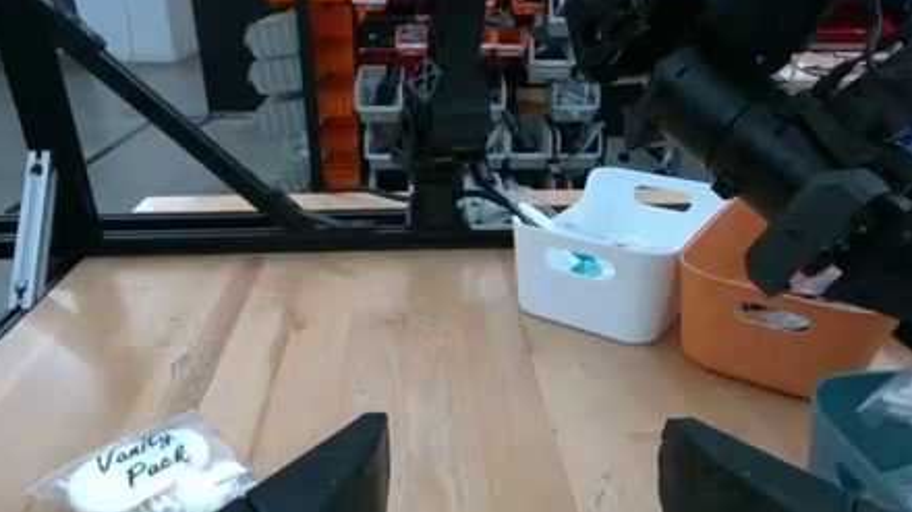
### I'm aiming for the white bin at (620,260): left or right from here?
right

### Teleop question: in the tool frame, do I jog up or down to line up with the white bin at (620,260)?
down

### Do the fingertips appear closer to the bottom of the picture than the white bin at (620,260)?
yes

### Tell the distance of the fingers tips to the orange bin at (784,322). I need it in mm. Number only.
392

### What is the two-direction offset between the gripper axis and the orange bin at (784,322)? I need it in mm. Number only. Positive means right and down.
206, 98

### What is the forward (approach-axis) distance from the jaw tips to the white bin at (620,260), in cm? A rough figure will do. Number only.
38

